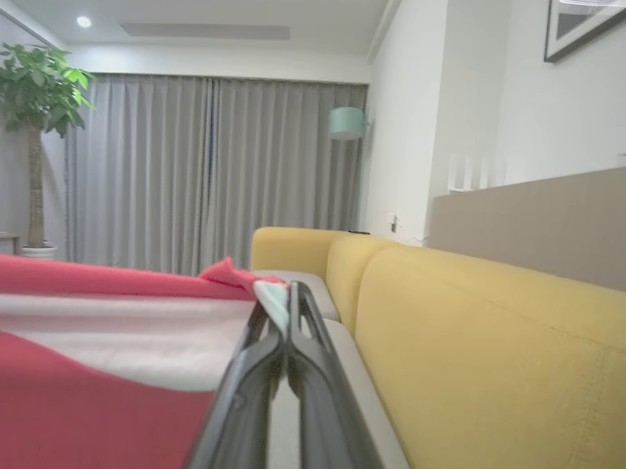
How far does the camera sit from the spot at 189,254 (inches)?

Its depth is about 137 in.

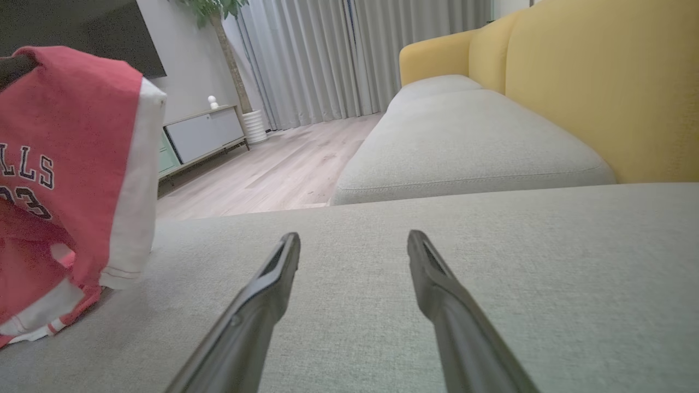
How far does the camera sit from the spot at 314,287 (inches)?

Its depth is about 10 in.

